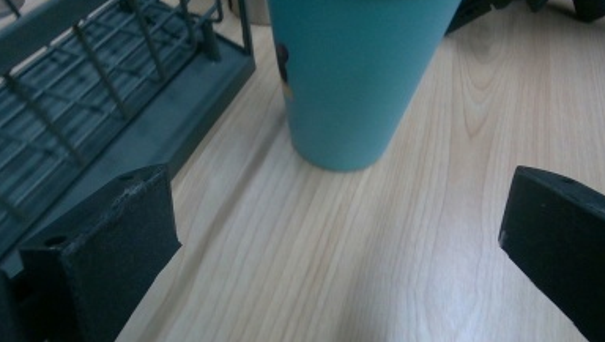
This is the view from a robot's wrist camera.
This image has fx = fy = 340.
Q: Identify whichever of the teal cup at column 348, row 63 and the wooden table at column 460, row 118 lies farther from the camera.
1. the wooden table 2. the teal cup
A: 1.
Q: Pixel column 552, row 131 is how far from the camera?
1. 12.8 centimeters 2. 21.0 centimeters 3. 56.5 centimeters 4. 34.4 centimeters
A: 2.
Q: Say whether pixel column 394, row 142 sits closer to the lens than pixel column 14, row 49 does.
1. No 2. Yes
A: 1.
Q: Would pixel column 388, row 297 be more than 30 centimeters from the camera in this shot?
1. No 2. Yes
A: 1.
